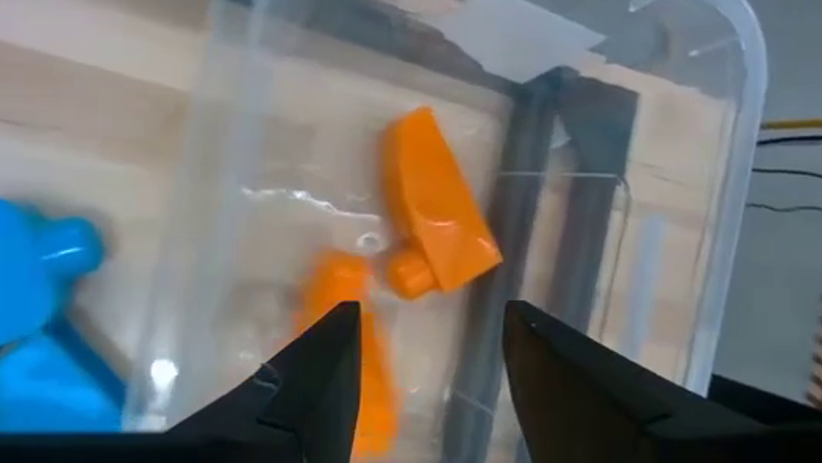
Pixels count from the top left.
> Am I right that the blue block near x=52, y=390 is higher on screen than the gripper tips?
no
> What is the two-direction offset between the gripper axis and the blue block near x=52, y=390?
left: 16.2 cm / down: 8.4 cm
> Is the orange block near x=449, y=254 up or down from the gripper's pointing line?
down
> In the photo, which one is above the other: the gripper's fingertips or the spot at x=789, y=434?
the gripper's fingertips
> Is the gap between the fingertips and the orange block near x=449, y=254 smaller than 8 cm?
no
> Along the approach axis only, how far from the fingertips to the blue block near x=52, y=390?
roughly 8.9 cm
